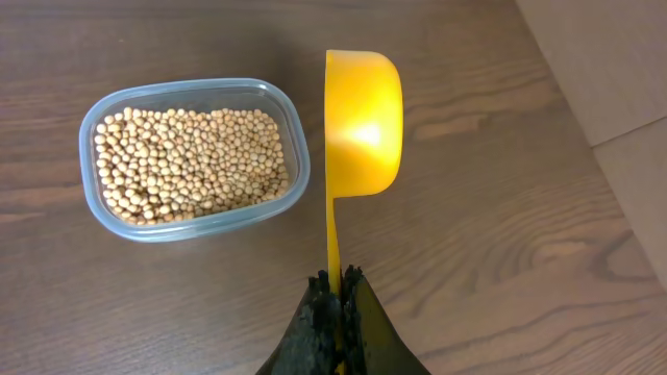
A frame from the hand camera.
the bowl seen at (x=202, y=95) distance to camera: 275 millimetres
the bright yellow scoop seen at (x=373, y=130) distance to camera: 120 millimetres
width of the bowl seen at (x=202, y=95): 158 millimetres
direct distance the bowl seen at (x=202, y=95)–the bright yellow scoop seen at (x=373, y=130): 203 millimetres
